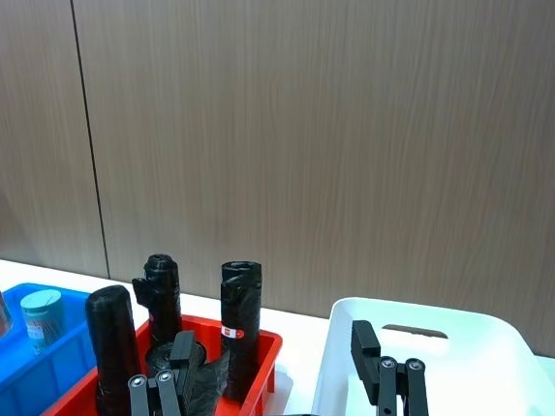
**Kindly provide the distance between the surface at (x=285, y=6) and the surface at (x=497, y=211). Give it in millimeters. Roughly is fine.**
~393mm

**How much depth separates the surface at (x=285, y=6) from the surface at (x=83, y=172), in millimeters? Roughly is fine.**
~167mm

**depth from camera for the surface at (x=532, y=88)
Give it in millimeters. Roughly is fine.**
~464mm

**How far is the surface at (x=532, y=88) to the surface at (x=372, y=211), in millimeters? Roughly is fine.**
~241mm

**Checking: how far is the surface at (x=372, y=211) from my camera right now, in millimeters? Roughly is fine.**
~558mm

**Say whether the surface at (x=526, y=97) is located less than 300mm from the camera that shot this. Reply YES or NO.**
NO

